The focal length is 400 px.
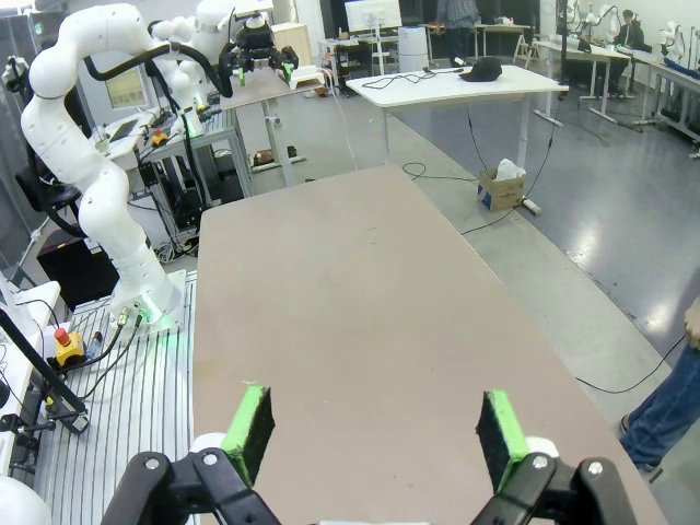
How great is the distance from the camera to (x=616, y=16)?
3.462m

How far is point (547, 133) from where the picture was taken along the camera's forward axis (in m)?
3.517

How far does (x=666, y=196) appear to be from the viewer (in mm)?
2499

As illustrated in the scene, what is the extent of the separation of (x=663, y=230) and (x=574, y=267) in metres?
0.999

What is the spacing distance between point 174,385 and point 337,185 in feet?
2.293

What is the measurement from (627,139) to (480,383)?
429.8cm

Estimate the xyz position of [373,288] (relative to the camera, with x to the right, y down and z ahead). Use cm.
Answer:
(4.4, 2.5, 76.9)

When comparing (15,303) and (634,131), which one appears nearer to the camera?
(15,303)

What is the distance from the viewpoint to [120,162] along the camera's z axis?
7.022 feet

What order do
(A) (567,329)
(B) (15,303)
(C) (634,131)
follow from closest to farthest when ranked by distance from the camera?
1. (B) (15,303)
2. (A) (567,329)
3. (C) (634,131)

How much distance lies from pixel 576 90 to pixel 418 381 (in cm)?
583.1

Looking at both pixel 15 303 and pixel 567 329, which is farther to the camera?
pixel 567 329

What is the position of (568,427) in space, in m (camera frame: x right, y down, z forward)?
(0.321, 0.224, 0.488)

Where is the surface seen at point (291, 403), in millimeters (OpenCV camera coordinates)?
(-95, 202, 593)

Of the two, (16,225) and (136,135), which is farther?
(16,225)

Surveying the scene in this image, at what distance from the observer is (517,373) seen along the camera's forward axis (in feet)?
1.885

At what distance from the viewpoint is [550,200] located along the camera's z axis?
8.507 feet

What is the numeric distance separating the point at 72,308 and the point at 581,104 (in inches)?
233.47

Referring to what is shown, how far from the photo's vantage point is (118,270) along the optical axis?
0.880 meters

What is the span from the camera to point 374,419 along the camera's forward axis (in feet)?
1.818

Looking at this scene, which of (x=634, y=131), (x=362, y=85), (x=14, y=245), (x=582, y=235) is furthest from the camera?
(x=634, y=131)

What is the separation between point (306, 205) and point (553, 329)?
55.10 inches

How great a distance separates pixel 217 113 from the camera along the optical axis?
8.439 feet
